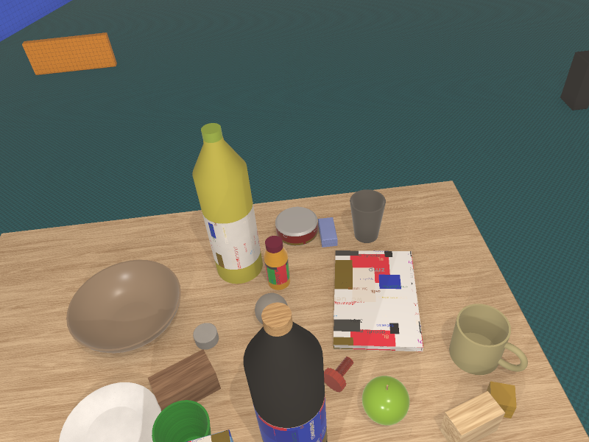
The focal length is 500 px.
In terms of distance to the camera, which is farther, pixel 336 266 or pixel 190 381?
pixel 336 266

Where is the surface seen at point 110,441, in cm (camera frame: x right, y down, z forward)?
(-26.8, 32.1, 73.1)

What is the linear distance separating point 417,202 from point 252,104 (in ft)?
5.89

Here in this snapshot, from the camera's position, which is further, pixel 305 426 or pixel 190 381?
pixel 190 381

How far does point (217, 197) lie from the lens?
2.596 ft

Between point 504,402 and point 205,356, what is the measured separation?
439mm

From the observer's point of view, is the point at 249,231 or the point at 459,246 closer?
the point at 249,231

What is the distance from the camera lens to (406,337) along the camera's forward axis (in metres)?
0.81

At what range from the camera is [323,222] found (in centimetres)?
101.1

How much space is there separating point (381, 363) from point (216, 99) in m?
2.23

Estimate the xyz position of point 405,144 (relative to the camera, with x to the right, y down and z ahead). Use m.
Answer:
(0.515, -0.354, 2.336)

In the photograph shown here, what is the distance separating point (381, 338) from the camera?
817mm

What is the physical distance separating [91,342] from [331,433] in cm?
41.6

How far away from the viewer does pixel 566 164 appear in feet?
7.06

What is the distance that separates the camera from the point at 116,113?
2725 millimetres

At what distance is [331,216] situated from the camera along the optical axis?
1054mm

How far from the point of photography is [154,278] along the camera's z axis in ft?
3.03
